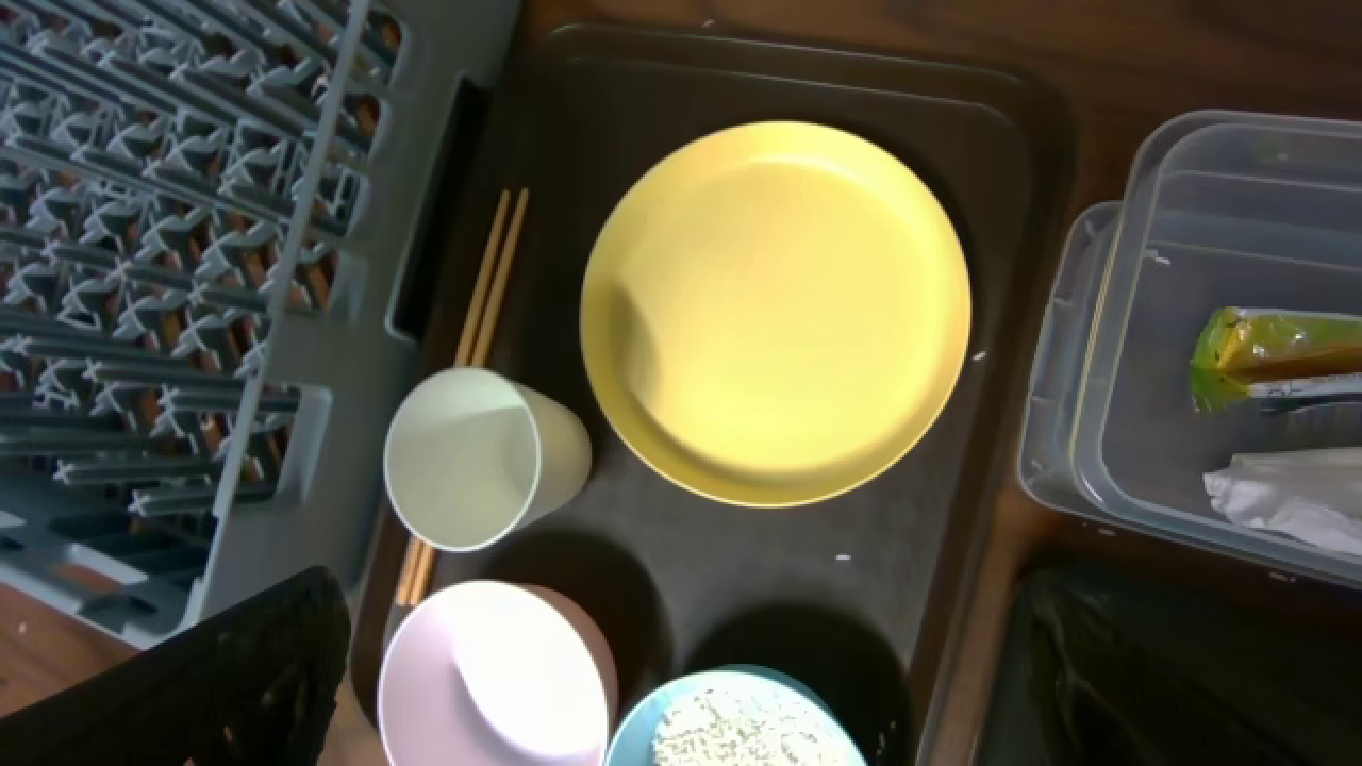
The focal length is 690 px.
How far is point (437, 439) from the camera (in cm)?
32.1
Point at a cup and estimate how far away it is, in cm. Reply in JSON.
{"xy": [490, 445], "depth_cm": 35.2}
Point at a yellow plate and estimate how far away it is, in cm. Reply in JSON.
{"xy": [777, 286], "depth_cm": 34.5}
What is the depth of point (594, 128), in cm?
38.1
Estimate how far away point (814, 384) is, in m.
0.336
